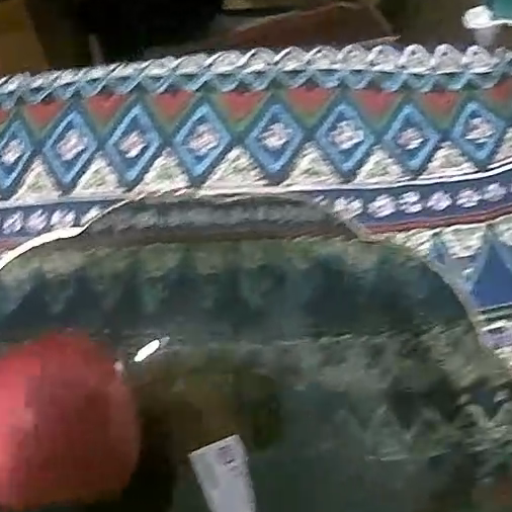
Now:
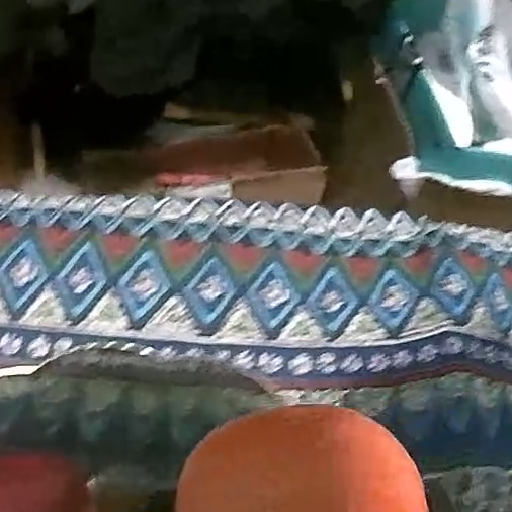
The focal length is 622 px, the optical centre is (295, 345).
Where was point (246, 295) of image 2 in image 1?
[315, 139]
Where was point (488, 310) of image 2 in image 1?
out of view
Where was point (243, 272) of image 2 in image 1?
[309, 116]
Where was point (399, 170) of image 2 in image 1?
[471, 20]
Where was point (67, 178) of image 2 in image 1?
hidden
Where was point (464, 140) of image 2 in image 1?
out of view
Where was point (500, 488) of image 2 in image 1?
out of view
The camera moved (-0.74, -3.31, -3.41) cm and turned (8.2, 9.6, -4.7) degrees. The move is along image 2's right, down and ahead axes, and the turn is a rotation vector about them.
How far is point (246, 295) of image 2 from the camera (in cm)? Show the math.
In image 1: (315, 139)
Lens distortion: too large to triangulate
Depth by eye ≈ 34.6 cm
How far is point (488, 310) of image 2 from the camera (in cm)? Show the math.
In image 1: out of view, so can't triangulate
Depth by eye ≈ 34.8 cm
